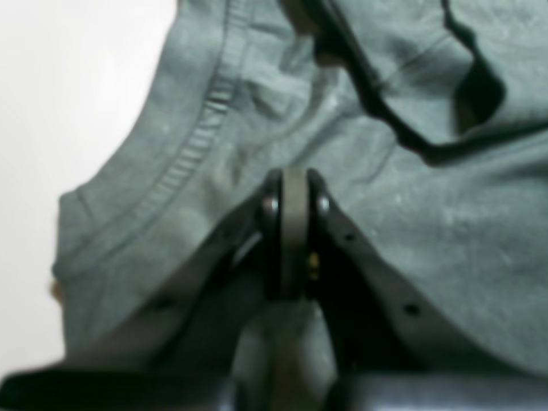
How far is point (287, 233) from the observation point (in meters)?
0.096

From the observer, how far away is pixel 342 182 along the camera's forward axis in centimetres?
13.7

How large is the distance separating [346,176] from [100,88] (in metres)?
0.118

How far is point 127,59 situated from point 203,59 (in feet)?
0.119

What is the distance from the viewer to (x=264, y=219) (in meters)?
0.095

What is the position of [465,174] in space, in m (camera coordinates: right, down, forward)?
(0.089, -0.014, 0.140)

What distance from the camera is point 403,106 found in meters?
0.144

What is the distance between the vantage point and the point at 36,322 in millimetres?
124

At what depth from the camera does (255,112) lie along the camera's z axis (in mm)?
142

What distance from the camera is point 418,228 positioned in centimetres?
13.6

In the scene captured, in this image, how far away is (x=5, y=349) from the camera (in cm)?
12.2

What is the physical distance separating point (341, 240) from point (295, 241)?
0.059 ft

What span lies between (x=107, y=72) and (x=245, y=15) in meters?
0.068

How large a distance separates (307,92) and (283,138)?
0.090ft

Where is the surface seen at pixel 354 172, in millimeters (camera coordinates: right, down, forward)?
(37, -15, 139)

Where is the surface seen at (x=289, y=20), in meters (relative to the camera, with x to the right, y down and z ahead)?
(0.008, -0.086, 0.145)

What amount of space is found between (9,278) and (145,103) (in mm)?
89

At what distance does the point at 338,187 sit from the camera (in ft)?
0.444
